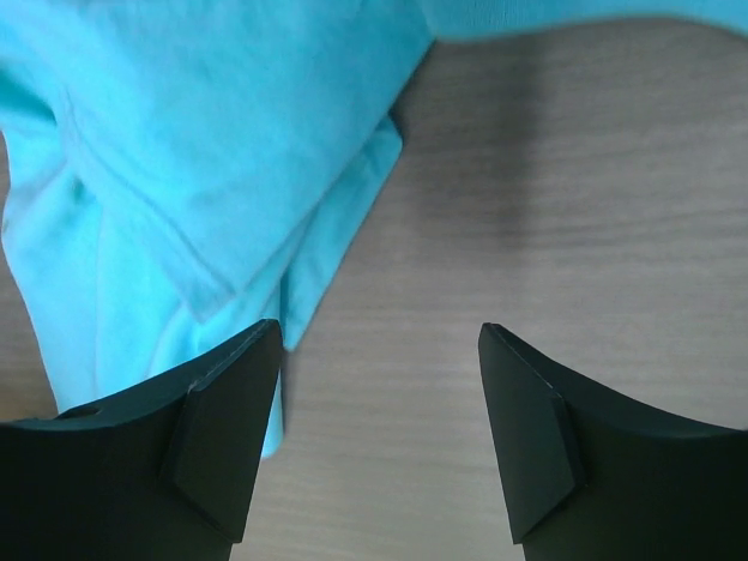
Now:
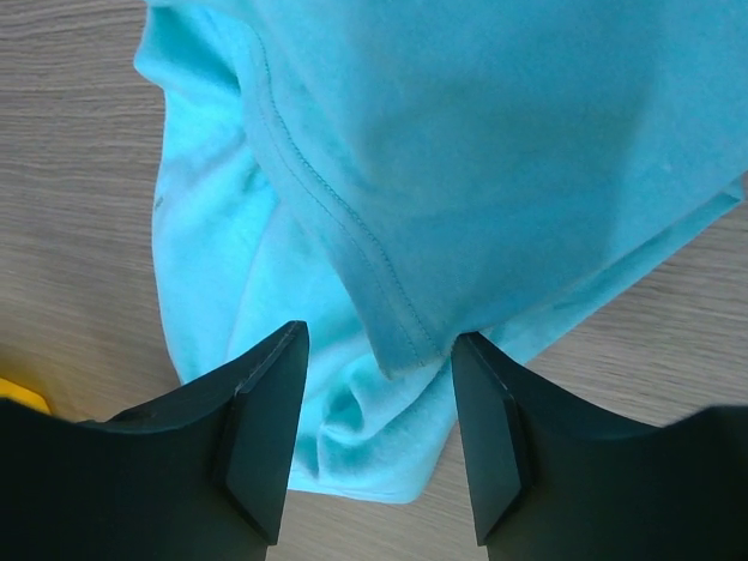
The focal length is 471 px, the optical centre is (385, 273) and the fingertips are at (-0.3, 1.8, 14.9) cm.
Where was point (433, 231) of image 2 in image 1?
[209, 205]
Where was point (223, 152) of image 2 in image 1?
[54, 172]
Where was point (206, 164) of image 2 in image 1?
[42, 184]
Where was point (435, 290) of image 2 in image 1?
[223, 250]
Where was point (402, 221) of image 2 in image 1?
[185, 200]
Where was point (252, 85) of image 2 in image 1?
[63, 116]
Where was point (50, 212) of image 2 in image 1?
out of view
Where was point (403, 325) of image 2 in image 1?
[208, 284]
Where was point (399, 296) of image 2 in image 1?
[197, 262]
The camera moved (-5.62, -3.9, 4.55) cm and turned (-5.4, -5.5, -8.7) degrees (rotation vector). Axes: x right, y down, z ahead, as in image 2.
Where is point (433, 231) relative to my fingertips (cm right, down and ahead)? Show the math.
In image 1: (209, 205)
Lens distortion: small
Without the rotation = (209, 205) rotated by (5.4, 5.5, 8.7) degrees = (271, 139)
Parallax in x = 271 - 433 = -162 px
Pixels from centre = 271 - 385 = -114 px
Depth = (focal length * move right - pixels from centre * move ahead) / parallax = (471 * (-5.62) - (-114) * 4.55) / (-162) = (-2647.02 - (-518.7)) / (-162) = -2128.32 / (-162) = 13.1 cm
Right of the camera = (x - centre x) * depth / focal length = (433 - 385) * 13.1 / 471 = 1.3 cm
Down from the camera = (y - centre y) * depth / focal length = (231 - 273) * 13.1 / 471 = -1.2 cm
From the fingertips = (right, down, depth) - fingertips = (1.3, -1.2, 13.1) - (-0.3, 1.8, 14.9) = (1.6, -3.0, -1.8) cm
Between the fingers? no
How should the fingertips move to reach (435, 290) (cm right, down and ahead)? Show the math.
In image 1: (223, 250)
Lens distortion: small
Without the rotation = (223, 250) rotated by (5.4, 5.5, 8.7) degrees = (279, 186)
Parallax in x = 279 - 435 = -156 px
Pixels from centre = 279 - 385 = -106 px
Depth = (focal length * move right - pixels from centre * move ahead) / parallax = (471 * (-5.62) - (-106) * 4.55) / (-156) = (-2647.02 - (-482.3)) / (-156) = -2164.72 / (-156) = 13.9 cm
Right of the camera = (x - centre x) * depth / focal length = (435 - 385) * 13.9 / 471 = 1.5 cm
Down from the camera = (y - centre y) * depth / focal length = (290 - 273) * 13.9 / 471 = 0.5 cm
From the fingertips = (right, down, depth) - fingertips = (1.5, 0.5, 13.9) - (-0.3, 1.8, 14.9) = (1.8, -1.3, -1.0) cm
Between the fingers? maybe
